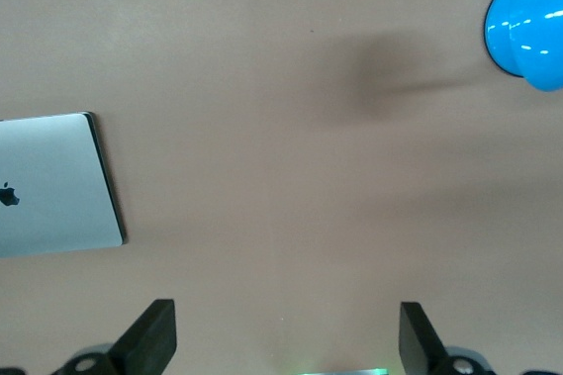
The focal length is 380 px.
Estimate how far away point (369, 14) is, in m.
0.531
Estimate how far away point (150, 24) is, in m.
0.526
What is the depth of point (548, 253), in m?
0.636
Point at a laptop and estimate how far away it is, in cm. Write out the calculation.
Location: (54, 201)
Endpoints: (47, 115), (61, 251)
Span in pixels = sqrt((61 - 47)**2 + (251 - 115)**2) = 137 px
Physical span ~ 21.5 cm
Distance from the camera = focal length * physical span / span in pixels = 380 * 21.5 / 137 = 59.6 cm
